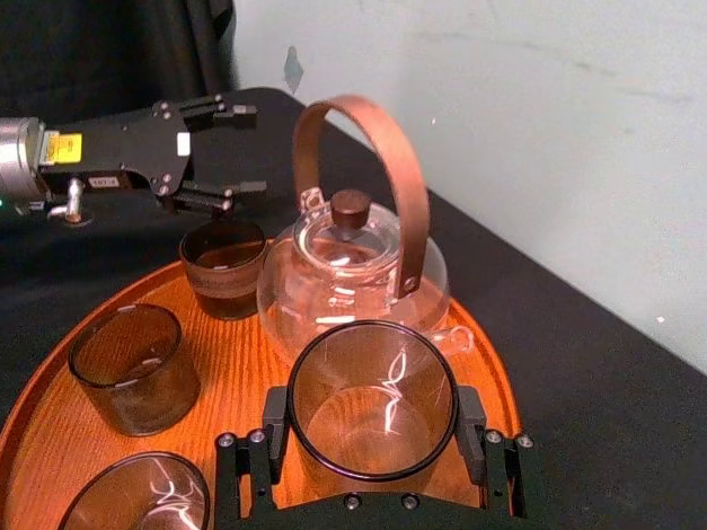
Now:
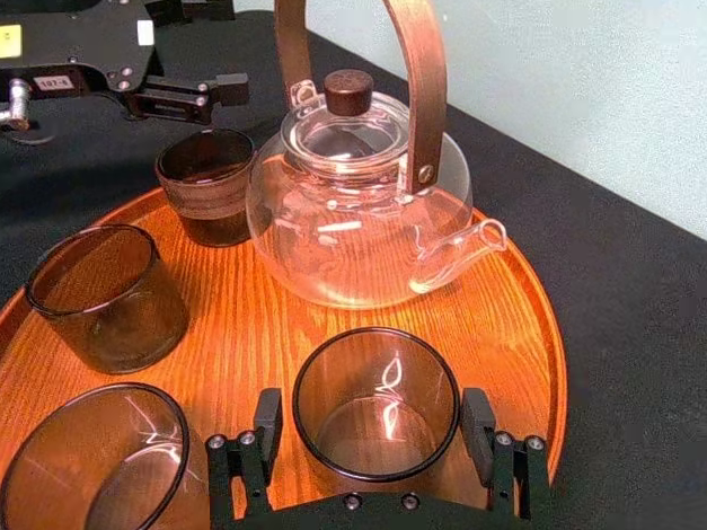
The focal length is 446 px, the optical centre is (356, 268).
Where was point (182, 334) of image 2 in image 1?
[194, 400]
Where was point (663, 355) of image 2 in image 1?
[605, 437]
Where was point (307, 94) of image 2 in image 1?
[315, 201]
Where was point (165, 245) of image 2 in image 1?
[179, 315]
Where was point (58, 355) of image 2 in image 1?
[82, 415]
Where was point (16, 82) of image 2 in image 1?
[73, 182]
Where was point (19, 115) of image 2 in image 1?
[75, 210]
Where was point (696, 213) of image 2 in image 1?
[639, 310]
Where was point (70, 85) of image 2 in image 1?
[117, 183]
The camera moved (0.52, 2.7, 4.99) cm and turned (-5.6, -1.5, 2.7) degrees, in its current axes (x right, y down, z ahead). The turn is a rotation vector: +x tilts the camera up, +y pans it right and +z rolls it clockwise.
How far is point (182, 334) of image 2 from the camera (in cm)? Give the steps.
In image 1: (194, 400)
Lens distortion: small
Corrected for the turn = (194, 400) rotated by (5.6, 1.5, -2.7) degrees = (216, 360)
Shift in x = 216 - 182 = 34 px
Pixels from centre = 216 - 356 = -140 px
Depth = (focal length * move right - pixels from centre * move ahead) / shift = (446 * 0.52 - (-140) * 4.99) / 34 = (231.92 - (-698.6)) / 34 = 930.52 / 34 = 27.4 cm
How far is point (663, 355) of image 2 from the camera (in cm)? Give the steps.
In image 1: (605, 437)
Lens distortion: small
Corrected for the turn = (605, 437) rotated by (5.6, 1.5, -2.7) degrees = (619, 379)
Shift in x = 619 - 663 = -44 px
Pixels from centre = 619 - 356 = 263 px
Depth = (focal length * move right - pixels from centre * move ahead) / shift = (446 * 0.52 - 263 * 4.99) / (-44) = (231.92 - 1312.37) / (-44) = -1080.45 / (-44) = 24.6 cm
